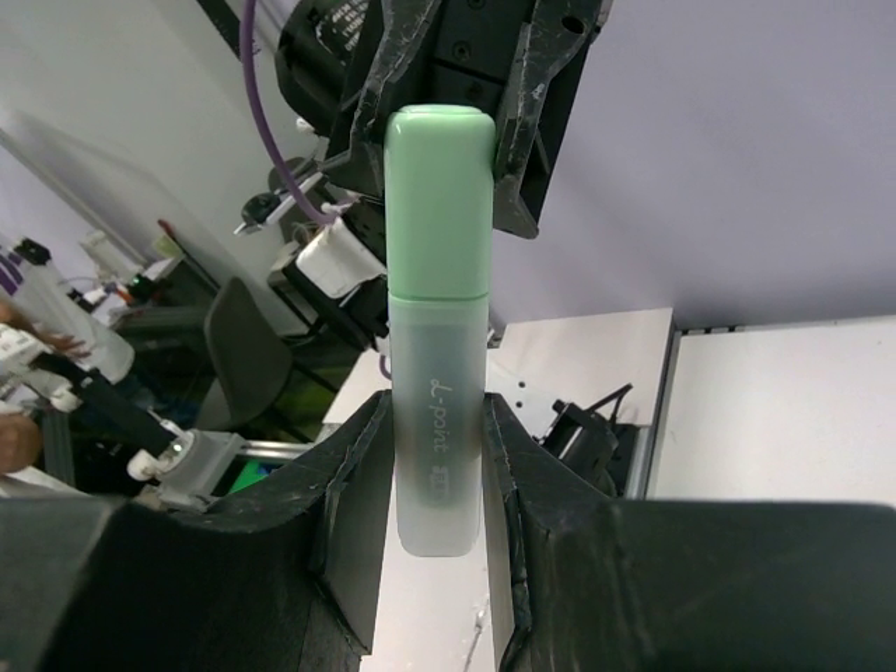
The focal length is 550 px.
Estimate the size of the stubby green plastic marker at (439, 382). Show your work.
True span ≈ 12.0 cm
Edge pixels: (439, 105), (439, 555)
Span in the image = 555 - 105 = 450 px
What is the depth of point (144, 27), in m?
2.281
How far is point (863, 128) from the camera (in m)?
0.509
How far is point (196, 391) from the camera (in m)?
3.022
